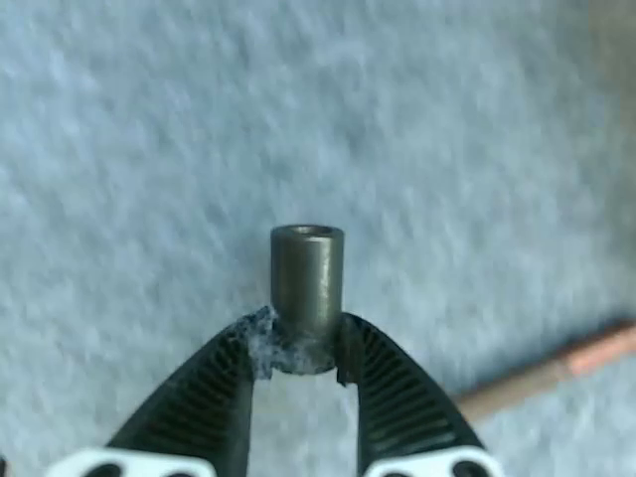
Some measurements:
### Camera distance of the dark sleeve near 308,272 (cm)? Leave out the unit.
10.5

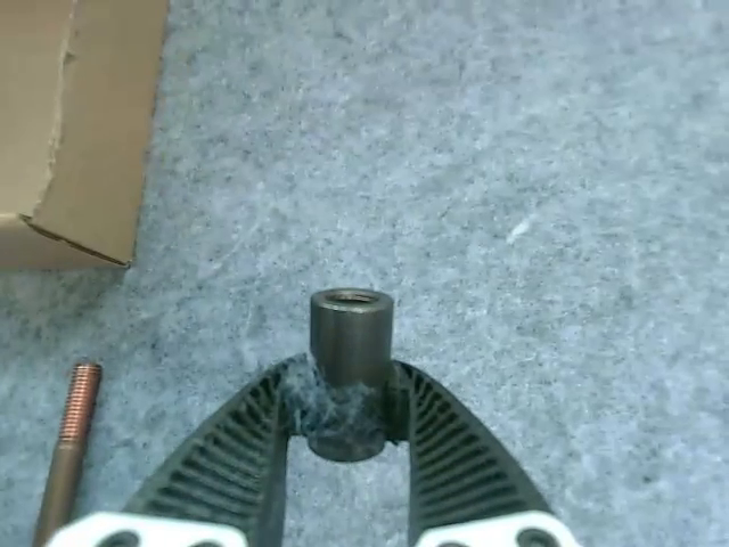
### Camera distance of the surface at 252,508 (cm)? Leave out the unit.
8.2

